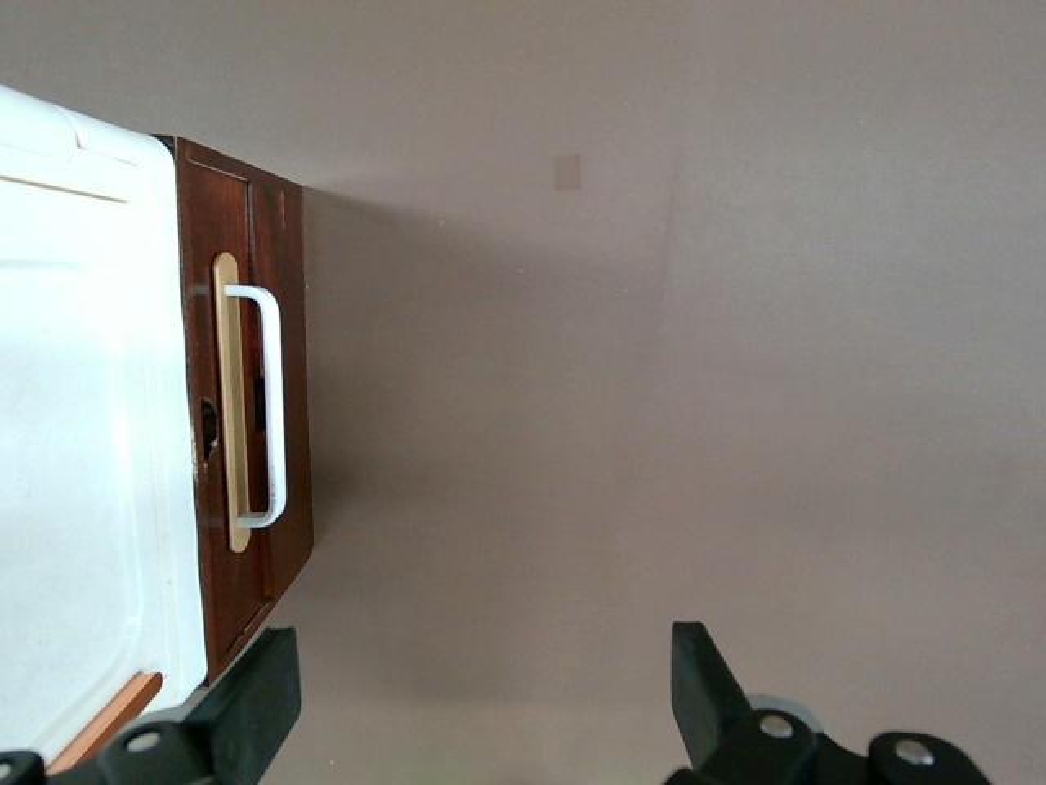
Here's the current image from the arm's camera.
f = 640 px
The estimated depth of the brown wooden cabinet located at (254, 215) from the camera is 0.455 metres.
